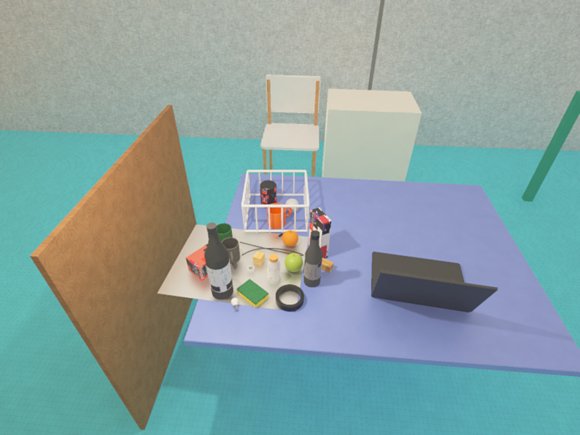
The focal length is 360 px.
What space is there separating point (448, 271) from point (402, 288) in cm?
30.1

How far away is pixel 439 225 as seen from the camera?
1.54 metres

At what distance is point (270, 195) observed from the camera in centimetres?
157.3

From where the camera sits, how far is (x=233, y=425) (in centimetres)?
158.2

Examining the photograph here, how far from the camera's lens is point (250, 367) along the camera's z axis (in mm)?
1794

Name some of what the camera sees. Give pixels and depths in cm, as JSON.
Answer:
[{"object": "laptop", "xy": [425, 286], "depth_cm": 108.0}, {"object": "mug", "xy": [278, 217], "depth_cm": 147.1}]

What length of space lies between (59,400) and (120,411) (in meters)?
0.31

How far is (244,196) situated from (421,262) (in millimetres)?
738

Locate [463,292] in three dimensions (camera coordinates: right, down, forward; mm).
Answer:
(519, 224, 1065)

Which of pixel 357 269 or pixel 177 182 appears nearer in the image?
pixel 357 269

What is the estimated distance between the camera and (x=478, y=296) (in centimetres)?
106.7

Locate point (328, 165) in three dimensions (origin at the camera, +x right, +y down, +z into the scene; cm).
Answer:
(30.0, -40.1, 275.5)

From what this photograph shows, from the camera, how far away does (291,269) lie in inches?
50.73

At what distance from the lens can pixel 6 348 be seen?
1.87 metres

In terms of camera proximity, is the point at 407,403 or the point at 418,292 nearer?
the point at 418,292

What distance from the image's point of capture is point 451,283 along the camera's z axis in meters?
1.03

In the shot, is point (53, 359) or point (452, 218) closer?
point (452, 218)

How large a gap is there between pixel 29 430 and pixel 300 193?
5.224 ft
